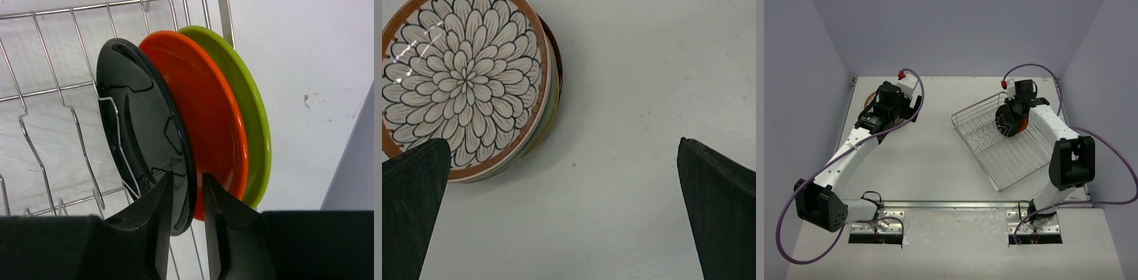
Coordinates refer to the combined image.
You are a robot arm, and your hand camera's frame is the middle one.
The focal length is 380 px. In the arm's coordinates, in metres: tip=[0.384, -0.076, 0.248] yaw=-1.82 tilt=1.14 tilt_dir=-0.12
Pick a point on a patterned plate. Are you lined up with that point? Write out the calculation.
Patterned plate: at (462, 75)
Going straight down, the gripper lands at: (639, 177)
Error right in the image ≈ -0.172 m
Error up in the image ≈ 0.103 m
Image right, in the arm's axes = (cos(yaw), sin(yaw)) = (cos(-1.82), sin(-1.82)) = (-0.247, -0.969)
Image up, in the arm's axes = (-sin(yaw), cos(yaw)) = (0.969, -0.247)
Move = error right * image right + error up * image up = -0.172 * (-0.247, -0.969) + 0.103 * (0.969, -0.247) = (0.142, 0.141) m
Goal = tip + move = (0.384, -0.076) + (0.142, 0.141) = (0.526, 0.065) m
Length of the move = sqrt(0.142^2 + 0.141^2) = 0.200 m
Lined up (within 0.02 m)? 0.200 >= 0.02, so no
